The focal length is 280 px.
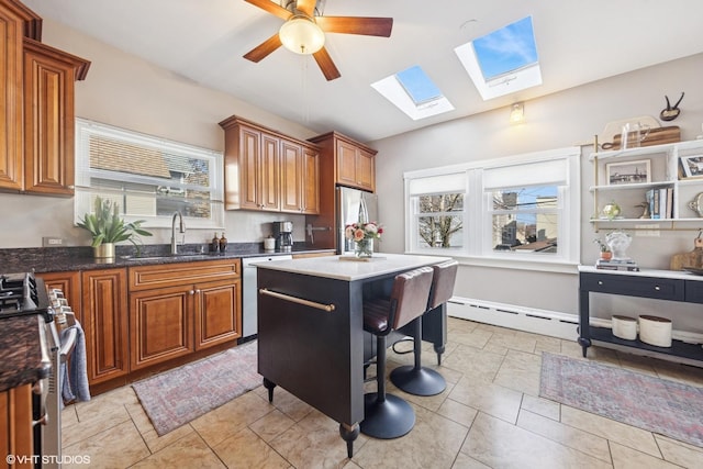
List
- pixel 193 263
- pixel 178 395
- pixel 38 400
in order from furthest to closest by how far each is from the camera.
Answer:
pixel 193 263
pixel 178 395
pixel 38 400

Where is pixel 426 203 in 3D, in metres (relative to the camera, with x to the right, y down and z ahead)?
(1.15, -0.47, 4.22)

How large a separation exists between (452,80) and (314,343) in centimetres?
293

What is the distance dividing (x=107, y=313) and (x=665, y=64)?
206 inches

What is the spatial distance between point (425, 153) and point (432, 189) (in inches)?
21.9

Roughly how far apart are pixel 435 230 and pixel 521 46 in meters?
2.33

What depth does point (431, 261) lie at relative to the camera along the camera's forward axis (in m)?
2.13

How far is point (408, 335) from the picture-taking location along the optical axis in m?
2.39

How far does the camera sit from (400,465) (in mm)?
1412

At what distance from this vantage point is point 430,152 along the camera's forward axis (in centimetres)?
407

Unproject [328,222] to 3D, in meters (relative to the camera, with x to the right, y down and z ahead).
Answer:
(-0.33, -0.18, 4.03)

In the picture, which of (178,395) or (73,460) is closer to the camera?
(73,460)

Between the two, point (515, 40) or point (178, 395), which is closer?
point (178, 395)

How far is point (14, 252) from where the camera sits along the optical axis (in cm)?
204

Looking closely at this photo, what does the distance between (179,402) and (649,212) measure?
429cm

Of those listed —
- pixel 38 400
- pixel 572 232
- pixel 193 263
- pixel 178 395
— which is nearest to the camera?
pixel 38 400

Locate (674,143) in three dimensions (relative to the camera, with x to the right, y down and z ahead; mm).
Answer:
(2893, -815, 2461)

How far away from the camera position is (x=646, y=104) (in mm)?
2680

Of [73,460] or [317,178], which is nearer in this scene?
[73,460]

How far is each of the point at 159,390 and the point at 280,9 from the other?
9.15 feet

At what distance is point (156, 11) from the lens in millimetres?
2061

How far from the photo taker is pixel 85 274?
6.16ft

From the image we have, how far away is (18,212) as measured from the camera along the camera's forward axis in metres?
2.07
